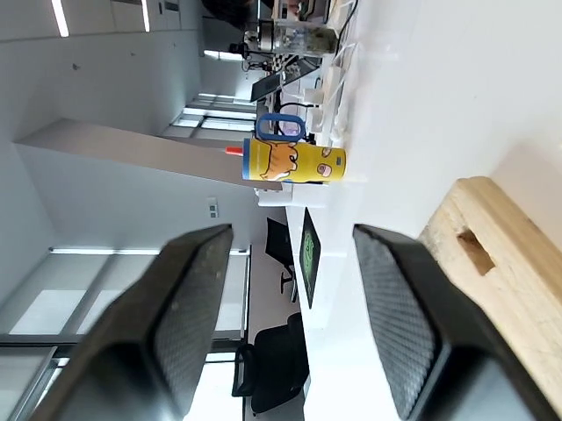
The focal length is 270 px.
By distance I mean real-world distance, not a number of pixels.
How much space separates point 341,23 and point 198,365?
0.71 metres

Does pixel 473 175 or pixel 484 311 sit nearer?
pixel 484 311

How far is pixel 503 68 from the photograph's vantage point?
0.630ft

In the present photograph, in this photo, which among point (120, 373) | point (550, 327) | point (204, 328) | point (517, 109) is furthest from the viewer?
point (517, 109)

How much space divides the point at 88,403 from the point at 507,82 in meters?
0.27

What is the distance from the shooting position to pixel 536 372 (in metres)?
0.14

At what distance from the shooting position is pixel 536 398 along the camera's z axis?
0.04 meters

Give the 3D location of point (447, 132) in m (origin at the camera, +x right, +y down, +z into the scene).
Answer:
(0.151, -0.085, 0.251)

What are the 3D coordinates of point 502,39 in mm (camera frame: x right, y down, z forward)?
(159, -135, 193)

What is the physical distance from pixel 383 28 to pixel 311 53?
28.3cm

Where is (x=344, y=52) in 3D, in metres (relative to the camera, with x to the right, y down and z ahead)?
(0.122, -0.356, 0.557)

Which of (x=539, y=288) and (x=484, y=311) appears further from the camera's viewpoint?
(x=539, y=288)

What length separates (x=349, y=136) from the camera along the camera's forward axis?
0.53 metres

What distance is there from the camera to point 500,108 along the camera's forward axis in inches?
7.64

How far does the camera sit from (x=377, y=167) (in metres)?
0.40

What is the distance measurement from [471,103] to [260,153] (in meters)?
0.36

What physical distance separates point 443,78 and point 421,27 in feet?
0.28

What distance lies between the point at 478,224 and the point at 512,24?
0.477ft

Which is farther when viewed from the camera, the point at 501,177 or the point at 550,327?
the point at 501,177

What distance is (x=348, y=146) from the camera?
0.53 metres

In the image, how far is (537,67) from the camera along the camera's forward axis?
166 millimetres

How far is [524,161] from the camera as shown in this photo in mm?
174

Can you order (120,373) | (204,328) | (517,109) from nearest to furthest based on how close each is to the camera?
(120,373), (204,328), (517,109)
